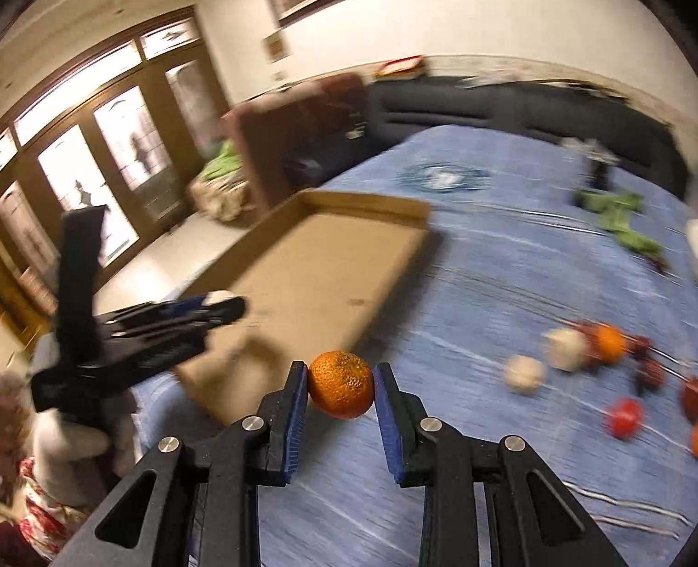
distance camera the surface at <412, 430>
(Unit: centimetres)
The depth is 7.4 cm.
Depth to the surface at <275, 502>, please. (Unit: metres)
Estimated at 0.146 m.
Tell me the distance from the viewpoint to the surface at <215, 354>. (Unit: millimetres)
About 253 mm.
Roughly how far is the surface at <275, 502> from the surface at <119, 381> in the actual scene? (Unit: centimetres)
About 13.0 cm.
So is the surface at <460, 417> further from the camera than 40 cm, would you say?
No.
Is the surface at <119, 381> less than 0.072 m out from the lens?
No.
